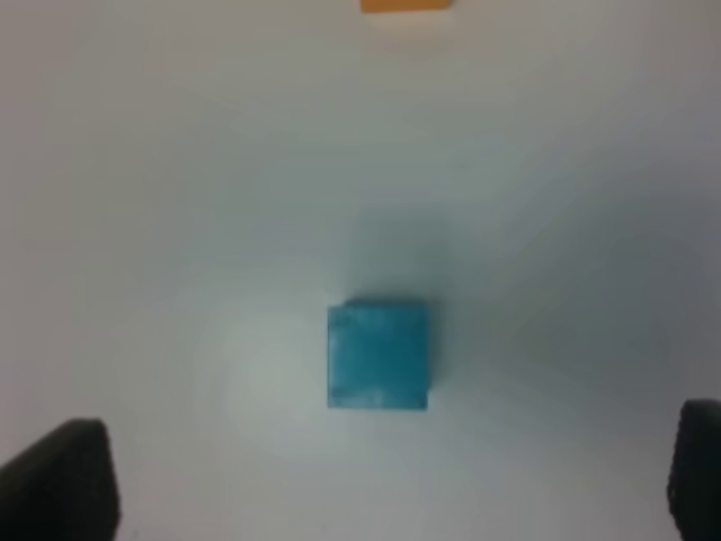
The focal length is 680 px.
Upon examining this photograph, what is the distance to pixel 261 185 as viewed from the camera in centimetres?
28.9

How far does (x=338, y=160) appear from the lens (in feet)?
0.942

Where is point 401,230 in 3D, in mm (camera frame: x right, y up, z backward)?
(16, 17, -283)

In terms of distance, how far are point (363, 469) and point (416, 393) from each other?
39 millimetres

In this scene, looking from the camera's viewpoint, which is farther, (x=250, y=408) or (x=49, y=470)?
(x=250, y=408)

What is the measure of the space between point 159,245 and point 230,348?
0.053m

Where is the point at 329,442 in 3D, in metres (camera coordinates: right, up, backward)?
(-0.014, -0.069, -0.279)

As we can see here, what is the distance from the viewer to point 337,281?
28.3cm

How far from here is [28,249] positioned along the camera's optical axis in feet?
0.967

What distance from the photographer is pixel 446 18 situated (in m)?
0.288

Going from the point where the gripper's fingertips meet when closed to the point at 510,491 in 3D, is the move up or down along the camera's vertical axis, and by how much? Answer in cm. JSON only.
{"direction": "down", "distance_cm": 5.7}

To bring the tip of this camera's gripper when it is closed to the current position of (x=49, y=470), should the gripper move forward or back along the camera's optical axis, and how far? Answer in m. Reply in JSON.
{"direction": "back", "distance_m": 0.022}

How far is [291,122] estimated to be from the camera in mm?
290

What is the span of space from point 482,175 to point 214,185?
0.112 meters

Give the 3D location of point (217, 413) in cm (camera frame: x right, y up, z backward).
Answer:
(-6.0, -5.8, -28.4)

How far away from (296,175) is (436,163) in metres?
0.058

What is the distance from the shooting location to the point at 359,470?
0.910 feet

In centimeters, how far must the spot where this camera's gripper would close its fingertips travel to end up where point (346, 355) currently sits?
15.1

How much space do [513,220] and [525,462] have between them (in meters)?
0.096

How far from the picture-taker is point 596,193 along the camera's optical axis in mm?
276

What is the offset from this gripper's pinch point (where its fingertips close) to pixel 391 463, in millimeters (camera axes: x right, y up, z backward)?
(9, -47, -156)

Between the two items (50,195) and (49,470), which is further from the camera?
(50,195)

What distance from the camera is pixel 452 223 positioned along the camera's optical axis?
281 millimetres

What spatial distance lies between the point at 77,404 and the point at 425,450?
0.145m
